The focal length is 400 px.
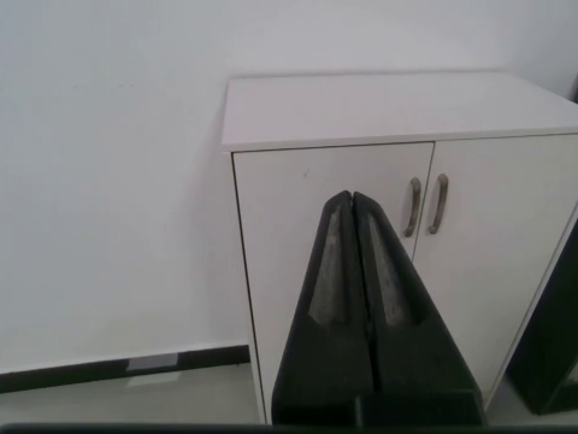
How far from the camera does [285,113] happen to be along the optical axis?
21.59 inches

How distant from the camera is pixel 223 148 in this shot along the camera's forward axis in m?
0.455

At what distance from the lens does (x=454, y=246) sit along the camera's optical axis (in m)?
0.606

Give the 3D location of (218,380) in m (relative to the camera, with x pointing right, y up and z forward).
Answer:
(-0.189, -0.443, 1.078)

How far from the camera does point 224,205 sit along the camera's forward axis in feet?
2.607

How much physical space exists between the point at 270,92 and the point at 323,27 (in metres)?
0.151

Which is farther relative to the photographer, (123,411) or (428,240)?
(123,411)

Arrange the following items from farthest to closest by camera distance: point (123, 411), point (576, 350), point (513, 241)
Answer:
1. point (123, 411)
2. point (576, 350)
3. point (513, 241)

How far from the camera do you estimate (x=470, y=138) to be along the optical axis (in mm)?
494

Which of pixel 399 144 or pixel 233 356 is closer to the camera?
pixel 399 144

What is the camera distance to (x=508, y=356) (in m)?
0.781

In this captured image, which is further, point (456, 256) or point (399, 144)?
point (456, 256)

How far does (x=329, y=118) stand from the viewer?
528 mm

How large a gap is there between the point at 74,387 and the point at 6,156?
26.19 inches

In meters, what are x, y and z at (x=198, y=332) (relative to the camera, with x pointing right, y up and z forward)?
(-0.234, -0.300, 1.042)

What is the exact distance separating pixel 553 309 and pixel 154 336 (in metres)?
0.982

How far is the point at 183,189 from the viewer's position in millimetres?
803

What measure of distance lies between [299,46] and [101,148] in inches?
15.65

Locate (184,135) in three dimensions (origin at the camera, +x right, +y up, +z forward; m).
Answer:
(-0.189, 0.149, 0.740)

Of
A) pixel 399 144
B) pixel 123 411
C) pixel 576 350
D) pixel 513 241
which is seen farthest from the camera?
pixel 123 411

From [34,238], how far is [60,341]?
323 millimetres

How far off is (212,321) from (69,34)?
0.690 metres

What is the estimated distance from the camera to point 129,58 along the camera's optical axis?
0.657 meters
